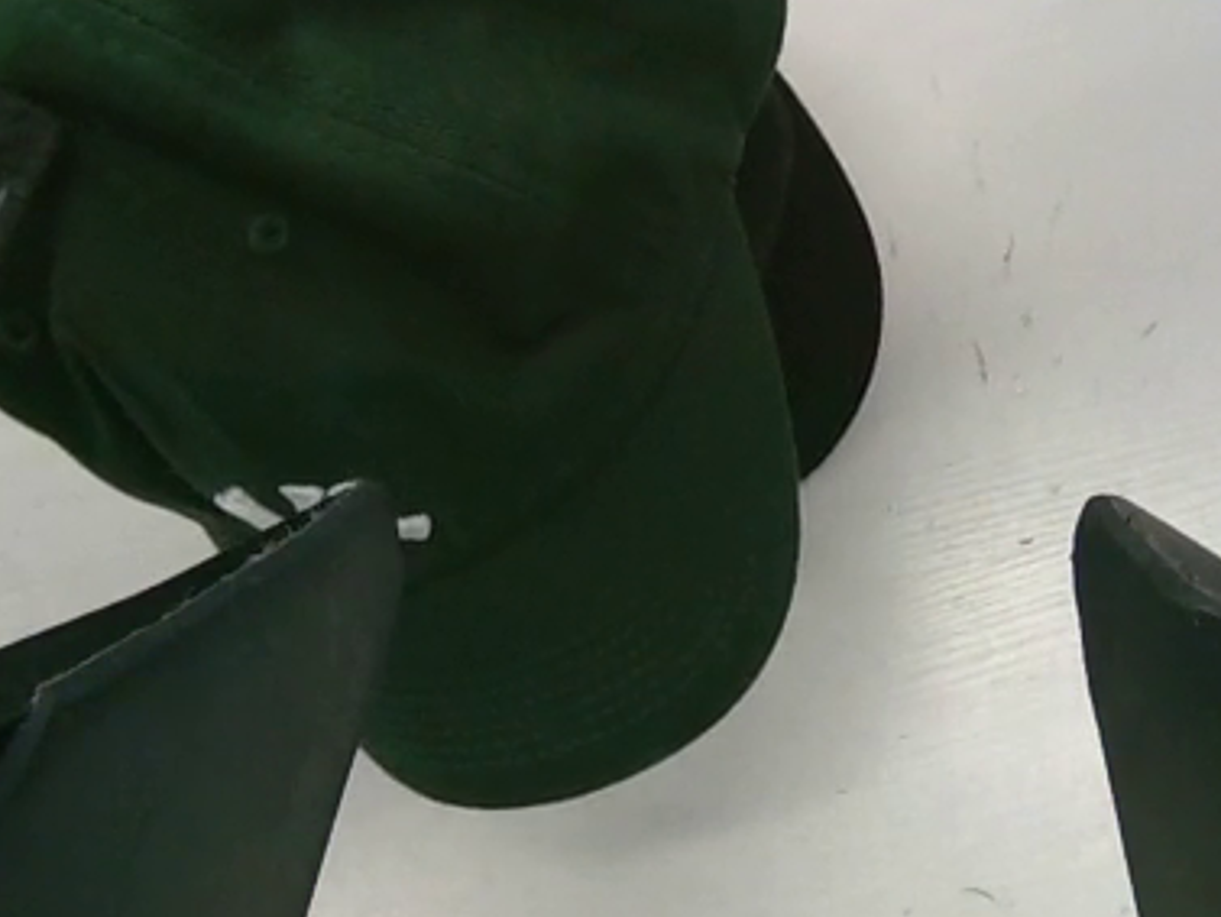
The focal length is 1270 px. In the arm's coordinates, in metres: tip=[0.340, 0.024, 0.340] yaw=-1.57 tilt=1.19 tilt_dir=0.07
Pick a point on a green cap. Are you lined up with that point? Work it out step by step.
Green cap: pixel (399, 27)
Where the gripper would land, going straight down: (933, 693)
Gap right in the image ~ -0.060 m
Gap up in the image ~ 0.086 m
Image right, in the arm's axes = (cos(yaw), sin(yaw)) = (cos(-1.57), sin(-1.57)) = (0.001, -1.000)
Image up, in the arm's axes = (-sin(yaw), cos(yaw)) = (1.000, 0.001)
Move = gap right * image right + gap up * image up = -0.060 * (0.001, -1.000) + 0.086 * (1.000, 0.001) = (0.086, 0.060) m
Target = tip + move = (0.340, 0.024) + (0.086, 0.060) = (0.426, 0.084) m
Distance to move = sqrt(0.086**2 + 0.060**2) = 0.105 m
Lined up (within 0.02 m)? 0.105 >= 0.02, so no
